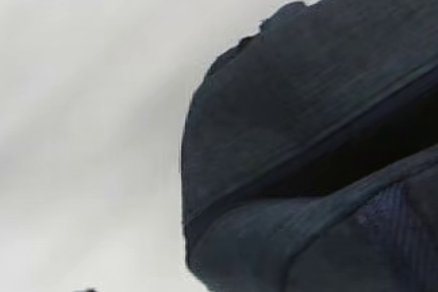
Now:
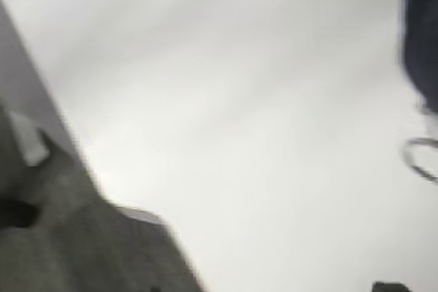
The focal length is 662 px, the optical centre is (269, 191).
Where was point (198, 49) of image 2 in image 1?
[13, 207]
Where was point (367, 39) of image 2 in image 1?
[168, 197]
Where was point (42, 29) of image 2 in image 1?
out of view
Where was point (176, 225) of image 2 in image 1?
out of view
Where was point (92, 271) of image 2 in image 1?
out of view
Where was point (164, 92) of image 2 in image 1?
out of view
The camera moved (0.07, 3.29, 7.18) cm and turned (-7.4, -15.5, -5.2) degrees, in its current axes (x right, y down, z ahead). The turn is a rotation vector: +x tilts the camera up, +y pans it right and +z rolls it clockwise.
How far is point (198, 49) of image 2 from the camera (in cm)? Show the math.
Same point in image 1: (13, 207)
Lens distortion: small
With the camera's turn undone = (13, 207) rotated by (7.4, 15.5, 5.2) degrees = (206, 108)
Shift in y = 108 - 49 = 59 px
Pixels from centre = 108 - 191 = -83 px
Depth = (focal length * move down - pixels from centre * move ahead) / shift = (662 * 3.29 - (-83) * 7.18) / 59 = (2177.98 - (-595.94)) / 59 = 2773.92 / 59 = 47.0 cm
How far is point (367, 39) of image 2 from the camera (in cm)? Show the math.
Same point in image 1: (168, 197)
Lens distortion: small
With the camera's turn undone = (168, 197) rotated by (7.4, 15.5, 5.2) degrees = (352, 110)
Shift in y = 110 - 39 = 71 px
Pixels from centre = 110 - 191 = -81 px
Depth = (focal length * move down - pixels from centre * move ahead) / shift = (662 * 3.29 - (-81) * 7.18) / 71 = (2177.98 - (-581.58)) / 71 = 2759.56 / 71 = 38.9 cm
